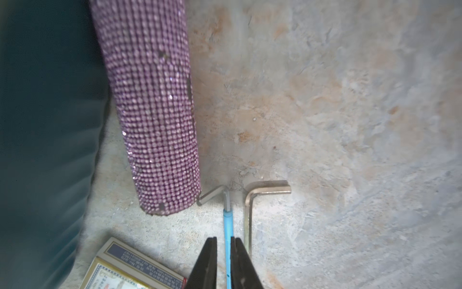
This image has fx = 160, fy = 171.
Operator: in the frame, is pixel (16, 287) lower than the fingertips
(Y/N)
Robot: Y
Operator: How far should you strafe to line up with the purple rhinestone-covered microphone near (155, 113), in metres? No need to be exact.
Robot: left: 0.03 metres
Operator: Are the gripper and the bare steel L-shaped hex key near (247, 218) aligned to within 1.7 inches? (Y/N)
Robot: Y
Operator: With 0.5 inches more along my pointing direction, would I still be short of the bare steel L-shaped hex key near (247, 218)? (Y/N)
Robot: Y
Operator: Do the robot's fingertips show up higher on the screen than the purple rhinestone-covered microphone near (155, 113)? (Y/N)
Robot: N
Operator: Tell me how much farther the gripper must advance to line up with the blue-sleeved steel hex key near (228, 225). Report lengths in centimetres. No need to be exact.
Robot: 2 centimetres
